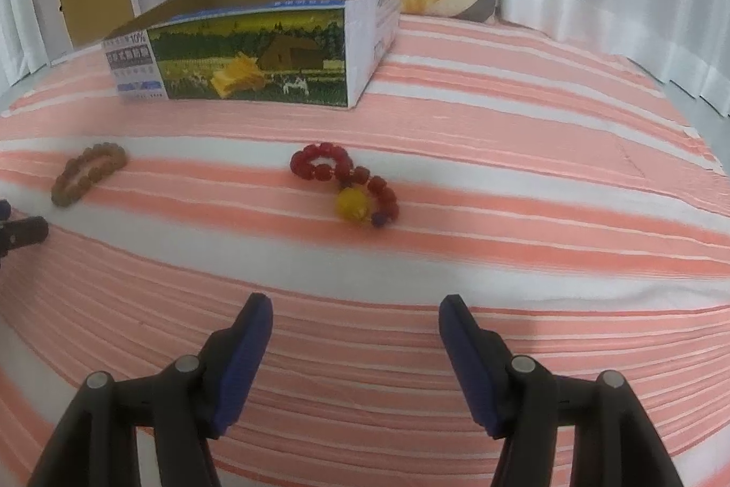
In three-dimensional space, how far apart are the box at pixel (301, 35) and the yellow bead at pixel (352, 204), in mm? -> 129
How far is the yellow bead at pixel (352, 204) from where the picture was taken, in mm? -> 161
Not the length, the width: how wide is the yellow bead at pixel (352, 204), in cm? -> 1.7
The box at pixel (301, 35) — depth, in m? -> 0.202
